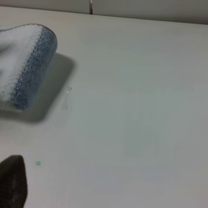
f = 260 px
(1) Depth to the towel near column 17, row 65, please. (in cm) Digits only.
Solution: 44.0
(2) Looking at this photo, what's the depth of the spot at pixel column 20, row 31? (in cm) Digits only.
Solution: 50.0
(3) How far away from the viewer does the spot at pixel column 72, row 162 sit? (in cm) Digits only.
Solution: 40.6
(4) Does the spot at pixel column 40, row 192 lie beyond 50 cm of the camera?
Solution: no
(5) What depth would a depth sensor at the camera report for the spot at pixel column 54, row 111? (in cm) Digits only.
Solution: 46.5
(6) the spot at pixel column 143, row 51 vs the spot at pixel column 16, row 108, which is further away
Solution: spot at pixel column 143, row 51
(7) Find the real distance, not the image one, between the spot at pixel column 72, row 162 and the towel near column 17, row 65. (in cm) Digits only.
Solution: 18.1
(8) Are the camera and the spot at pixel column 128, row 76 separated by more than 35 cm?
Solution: yes
